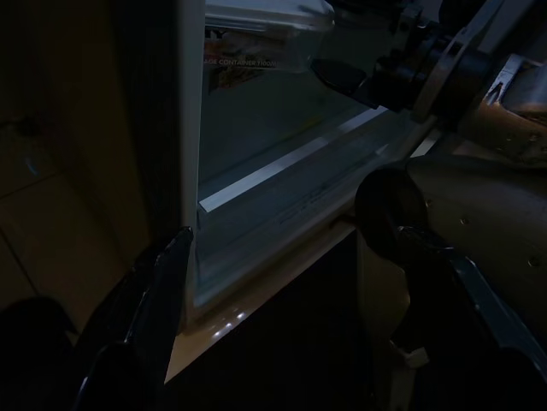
Operator: Check which of the spot at pixel (512, 64) and the spot at pixel (196, 296) is farther from the camera.
Robot: The spot at pixel (196, 296).
Operator: What's the depth to the spot at pixel (516, 321)?
Robot: 68 millimetres.
Operator: How far off is the spot at pixel (367, 101) from whoever took this picture?
Robot: 287 millimetres.
Operator: which is deeper the spot at pixel (522, 166) or the spot at pixel (292, 159)
Robot: The spot at pixel (292, 159).
Operator: Give me the depth of the spot at pixel (148, 212).
Robot: 226 millimetres.
Operator: What's the as-the-crow-flies distance from the spot at pixel (512, 64) to the spot at pixel (367, 101)?
Robot: 101 millimetres.
